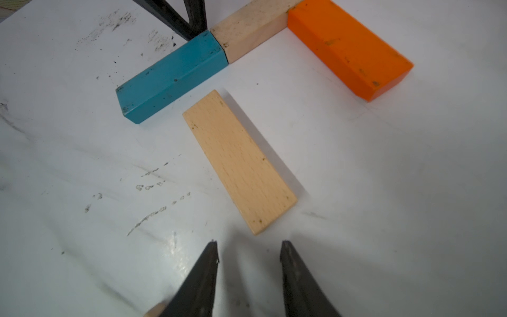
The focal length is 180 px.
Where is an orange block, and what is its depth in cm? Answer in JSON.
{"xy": [368, 65], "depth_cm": 11.1}
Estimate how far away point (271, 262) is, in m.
0.098
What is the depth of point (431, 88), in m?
0.112
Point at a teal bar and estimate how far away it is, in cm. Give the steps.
Location: (166, 80)
Edges: (121, 110), (220, 45)
Apparent span = √((220 − 121)² + (110 − 45)²) = 118 px
Actual span ≈ 8.7 cm
Depth = focal length × actual span ÷ apparent span = 180 × 8.7 ÷ 118 = 13.3 cm
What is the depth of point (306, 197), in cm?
10.5
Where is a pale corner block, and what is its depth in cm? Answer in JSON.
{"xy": [259, 20], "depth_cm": 13.8}
